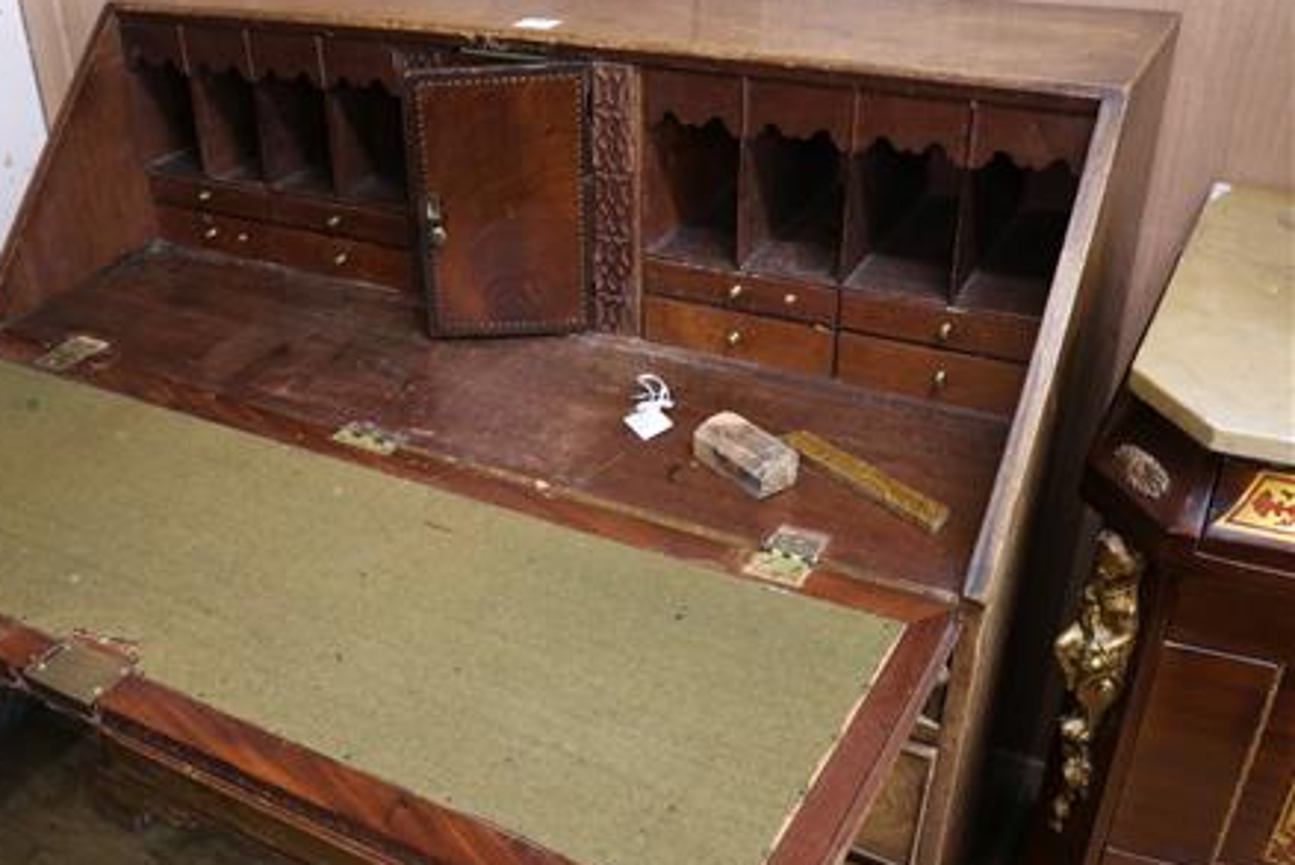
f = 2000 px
From the viewpoint of this photo, the ornate gilt mount located at column 1095, row 662 is 170 centimetres away.
Judging by eye, the carved wooden molding is 185 centimetres from the camera.
Taking depth into account, the carved wooden molding located at column 615, row 196 and the ornate gilt mount located at column 1095, row 662 are 60 centimetres apart.
From the viewpoint of this photo, point column 845, row 798 is 140 centimetres away.
